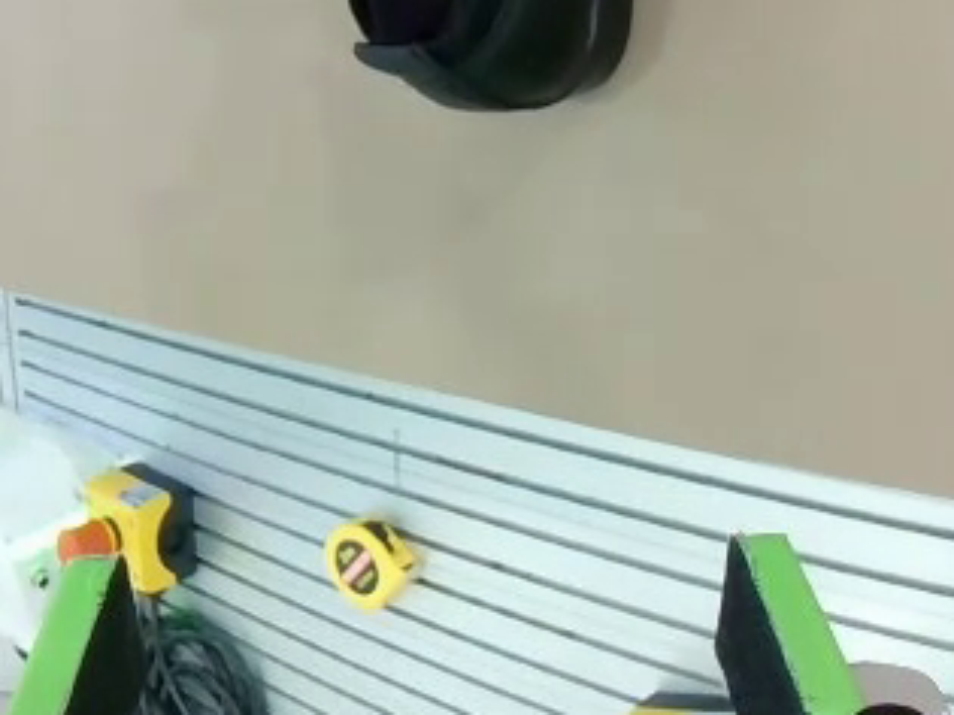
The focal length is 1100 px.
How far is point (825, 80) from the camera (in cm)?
34.7
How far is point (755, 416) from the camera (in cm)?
38.5
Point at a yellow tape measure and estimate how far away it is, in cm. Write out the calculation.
Pixel: (367, 558)
Edges: (336, 529), (401, 593)
Span in pixels = sqrt((401 - 336)**2 + (593 - 529)**2) = 91 px
True span ~ 6.1 cm
Distance from the camera = focal length * true span / span in pixels = 1100 * 6.1 / 91 = 73.7 cm
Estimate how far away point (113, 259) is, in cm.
62.2
